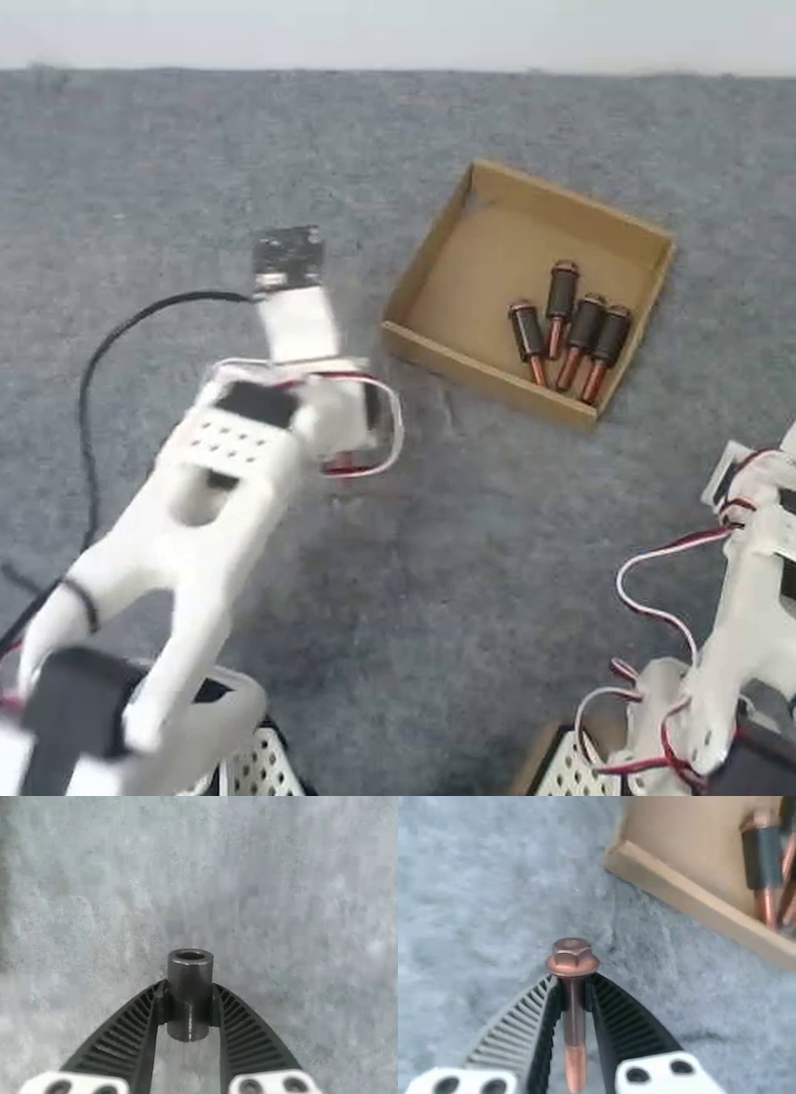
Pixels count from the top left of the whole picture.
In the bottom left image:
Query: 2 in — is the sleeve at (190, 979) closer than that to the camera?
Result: no
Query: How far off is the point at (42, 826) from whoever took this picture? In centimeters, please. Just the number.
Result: 15.0
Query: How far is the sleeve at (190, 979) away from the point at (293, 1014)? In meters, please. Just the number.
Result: 0.061
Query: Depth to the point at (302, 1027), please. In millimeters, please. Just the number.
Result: 141
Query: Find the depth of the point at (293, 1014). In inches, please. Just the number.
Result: 5.6
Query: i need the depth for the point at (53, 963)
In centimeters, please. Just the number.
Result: 14.7
